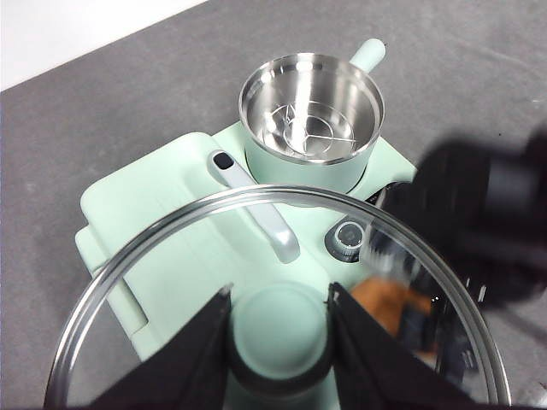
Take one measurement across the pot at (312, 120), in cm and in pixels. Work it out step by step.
Physical size ~ 15.0 cm
Opposite edges: (239, 111), (380, 128)
Apparent size = sqrt((380 - 239)**2 + (128 - 111)**2) = 142 px
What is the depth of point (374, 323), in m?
0.094
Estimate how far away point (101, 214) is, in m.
0.409
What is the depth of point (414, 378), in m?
0.073
